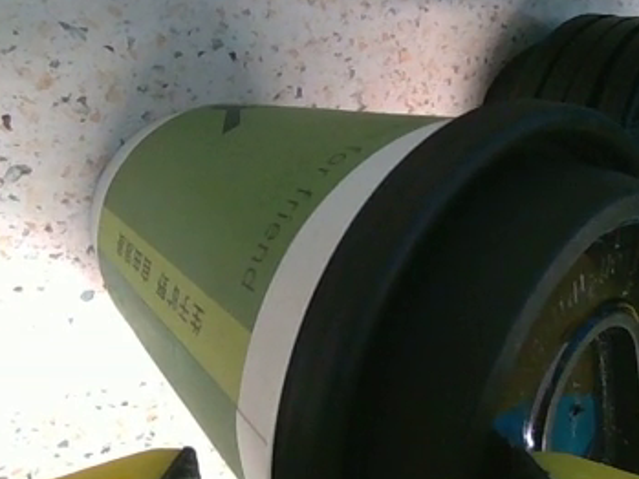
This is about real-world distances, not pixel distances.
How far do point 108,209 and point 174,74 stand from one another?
0.138ft

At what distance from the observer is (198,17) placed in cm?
18.2

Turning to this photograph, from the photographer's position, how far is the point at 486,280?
8.6cm

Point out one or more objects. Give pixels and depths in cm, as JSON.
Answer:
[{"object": "green paper coffee cup", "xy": [205, 282], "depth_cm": 11.4}, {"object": "black lid", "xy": [489, 390], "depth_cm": 8.1}]

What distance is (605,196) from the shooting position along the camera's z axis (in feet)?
0.302

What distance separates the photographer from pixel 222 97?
0.192m

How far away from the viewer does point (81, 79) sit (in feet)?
0.555

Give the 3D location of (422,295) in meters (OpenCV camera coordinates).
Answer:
(0.013, 0.007, 0.088)

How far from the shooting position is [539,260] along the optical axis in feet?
0.278

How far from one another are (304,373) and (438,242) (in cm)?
2.4

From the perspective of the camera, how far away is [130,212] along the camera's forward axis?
150 millimetres

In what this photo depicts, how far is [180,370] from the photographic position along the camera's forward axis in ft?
0.404

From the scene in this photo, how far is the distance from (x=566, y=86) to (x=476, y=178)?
14.3cm

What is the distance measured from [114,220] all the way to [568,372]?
10.1cm

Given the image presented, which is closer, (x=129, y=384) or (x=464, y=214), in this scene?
(x=464, y=214)

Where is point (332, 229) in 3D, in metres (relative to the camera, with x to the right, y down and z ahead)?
(0.002, -0.001, 0.095)

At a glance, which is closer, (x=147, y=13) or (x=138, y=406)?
(x=147, y=13)

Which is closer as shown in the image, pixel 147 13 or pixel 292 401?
pixel 292 401
